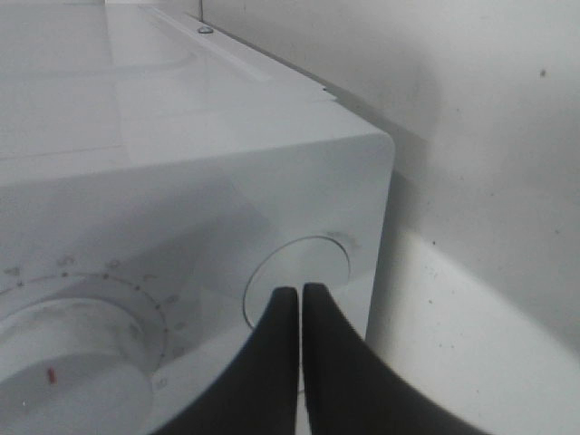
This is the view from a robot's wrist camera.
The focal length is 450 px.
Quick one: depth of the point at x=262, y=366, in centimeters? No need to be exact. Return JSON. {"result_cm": 8}
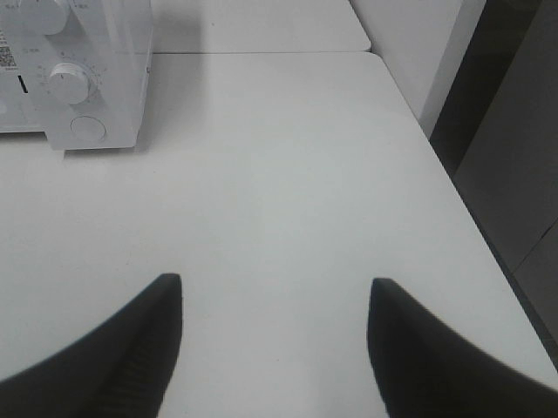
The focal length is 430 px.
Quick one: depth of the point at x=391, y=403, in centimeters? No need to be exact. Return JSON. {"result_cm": 10}
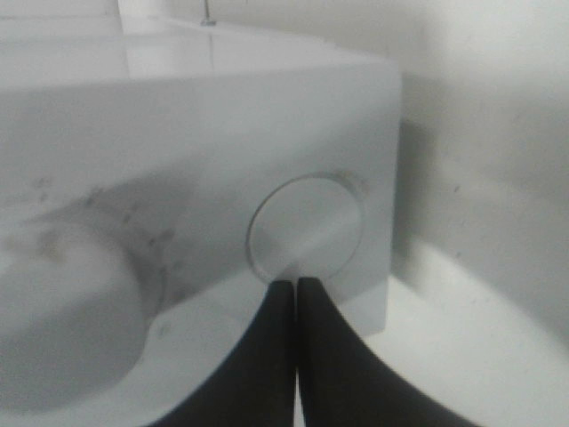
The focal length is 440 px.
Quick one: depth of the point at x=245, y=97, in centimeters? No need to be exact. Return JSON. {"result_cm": 10}
